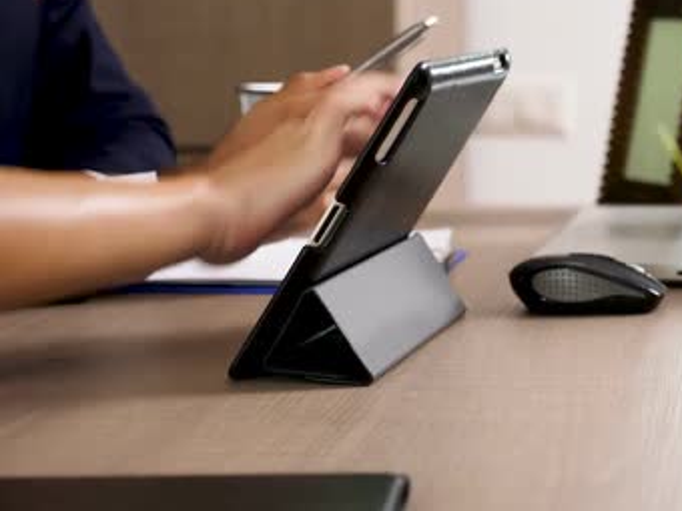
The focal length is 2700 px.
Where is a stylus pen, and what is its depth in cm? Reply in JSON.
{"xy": [398, 45], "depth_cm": 158.0}
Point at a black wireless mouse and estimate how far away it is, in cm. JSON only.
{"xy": [584, 285], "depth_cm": 160.1}
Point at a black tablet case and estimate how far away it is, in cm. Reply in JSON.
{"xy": [376, 243], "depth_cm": 149.0}
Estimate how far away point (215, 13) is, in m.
2.943
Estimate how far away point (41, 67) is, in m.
2.216
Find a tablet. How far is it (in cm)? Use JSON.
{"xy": [384, 187], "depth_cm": 142.4}
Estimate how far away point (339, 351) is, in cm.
141.3
